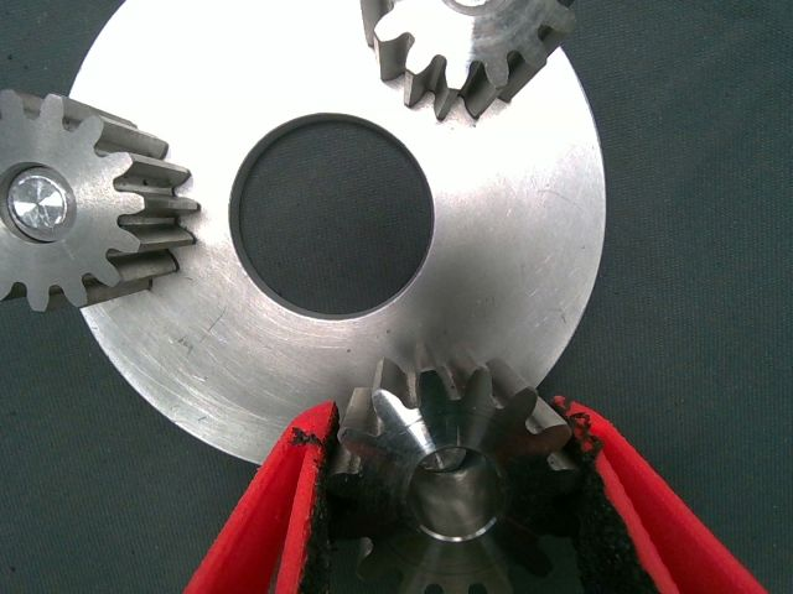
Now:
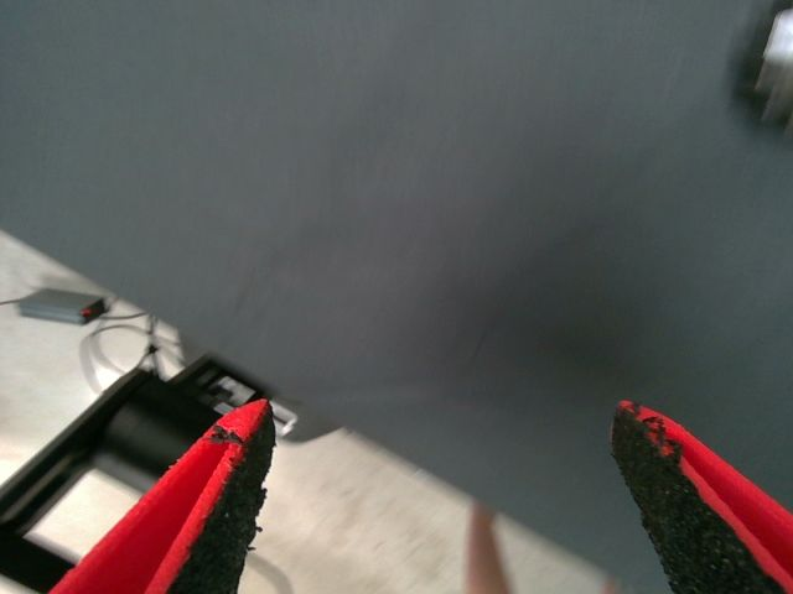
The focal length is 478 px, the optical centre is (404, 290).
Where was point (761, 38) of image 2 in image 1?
out of view
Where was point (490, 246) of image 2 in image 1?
out of view
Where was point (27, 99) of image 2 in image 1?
out of view
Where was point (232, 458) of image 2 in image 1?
on the gripper
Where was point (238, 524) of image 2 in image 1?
on the gripper
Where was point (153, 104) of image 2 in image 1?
out of view
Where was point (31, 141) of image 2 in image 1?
out of view
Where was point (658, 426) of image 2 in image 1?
on the gripper
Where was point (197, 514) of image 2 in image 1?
on the gripper
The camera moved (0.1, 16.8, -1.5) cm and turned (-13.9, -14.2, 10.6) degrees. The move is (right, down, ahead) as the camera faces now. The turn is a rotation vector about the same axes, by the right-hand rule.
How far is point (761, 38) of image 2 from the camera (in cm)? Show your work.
Same point in image 1: out of view, so can't triangulate
Depth by eye ≈ 16.7 cm
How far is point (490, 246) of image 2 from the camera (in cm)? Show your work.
Same point in image 1: out of view, so can't triangulate
Depth by eye ≈ 21.4 cm
